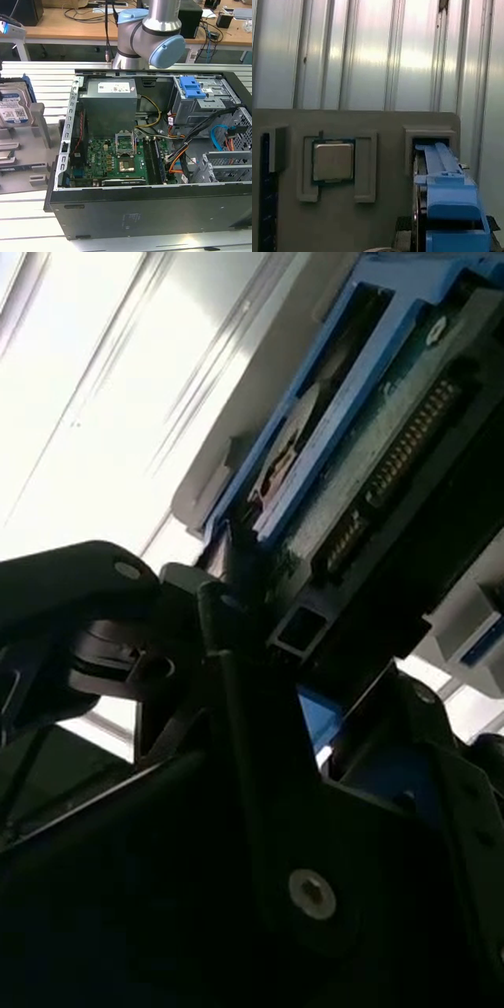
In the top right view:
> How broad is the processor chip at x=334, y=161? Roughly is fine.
3cm.
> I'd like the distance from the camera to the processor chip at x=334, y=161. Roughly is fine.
29cm.
